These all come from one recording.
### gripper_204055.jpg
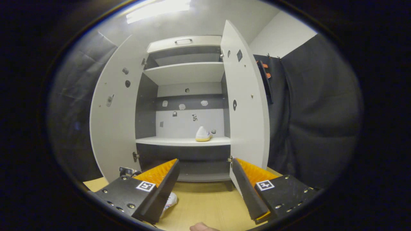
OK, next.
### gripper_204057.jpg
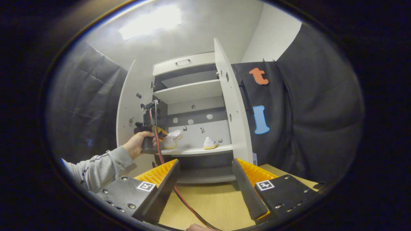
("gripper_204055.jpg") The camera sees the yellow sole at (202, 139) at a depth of 0.450 metres.
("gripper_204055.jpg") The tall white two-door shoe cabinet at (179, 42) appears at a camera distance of 0.474 metres.
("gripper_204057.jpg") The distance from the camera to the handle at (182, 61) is 0.644 metres.
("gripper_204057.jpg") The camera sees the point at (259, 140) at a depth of 0.902 metres.
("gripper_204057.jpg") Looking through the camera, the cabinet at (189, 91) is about 0.722 metres away.
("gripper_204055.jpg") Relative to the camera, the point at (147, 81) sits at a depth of 0.552 metres.
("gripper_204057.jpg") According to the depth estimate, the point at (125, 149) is 0.223 metres from the camera.
